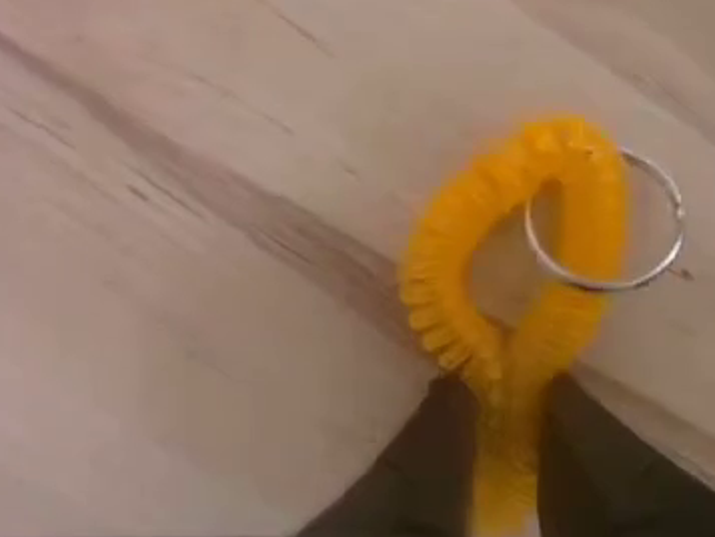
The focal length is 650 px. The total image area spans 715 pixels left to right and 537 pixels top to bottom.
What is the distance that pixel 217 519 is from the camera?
111 mm

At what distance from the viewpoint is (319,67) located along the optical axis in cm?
10.1

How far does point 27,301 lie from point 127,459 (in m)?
0.030

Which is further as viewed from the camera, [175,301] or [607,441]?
[175,301]

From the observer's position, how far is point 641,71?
0.320 feet

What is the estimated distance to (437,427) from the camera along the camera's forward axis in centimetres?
8.3

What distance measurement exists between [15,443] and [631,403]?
10.3 centimetres

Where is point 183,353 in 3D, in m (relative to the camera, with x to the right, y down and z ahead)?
(-0.027, 0.014, 0.107)

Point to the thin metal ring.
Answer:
(603, 225)

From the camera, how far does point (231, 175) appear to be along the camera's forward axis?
0.104 metres

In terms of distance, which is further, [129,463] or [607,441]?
[129,463]

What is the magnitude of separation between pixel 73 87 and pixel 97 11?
0.012 meters

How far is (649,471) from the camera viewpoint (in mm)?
67

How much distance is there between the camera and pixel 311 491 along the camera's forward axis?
0.360ft

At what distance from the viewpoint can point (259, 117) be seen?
4.03 inches

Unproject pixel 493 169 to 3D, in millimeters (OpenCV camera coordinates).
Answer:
(21, -15, 98)

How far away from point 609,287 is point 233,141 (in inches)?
2.50
